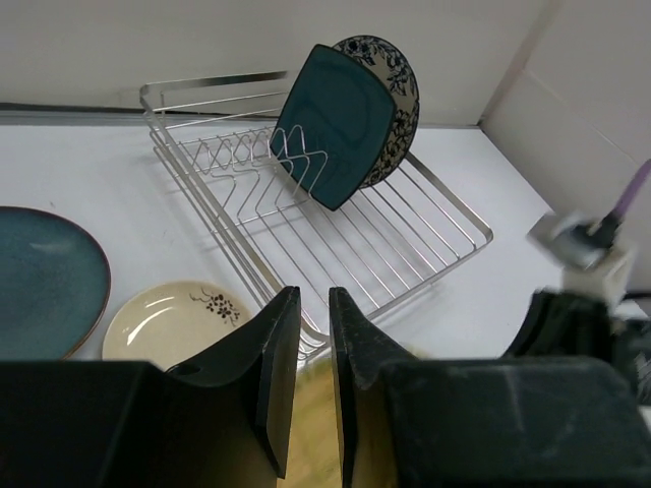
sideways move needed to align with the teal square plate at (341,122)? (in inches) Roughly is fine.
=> Right: 1 in.
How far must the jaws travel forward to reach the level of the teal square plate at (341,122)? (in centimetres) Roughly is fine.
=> Approximately 38 cm.
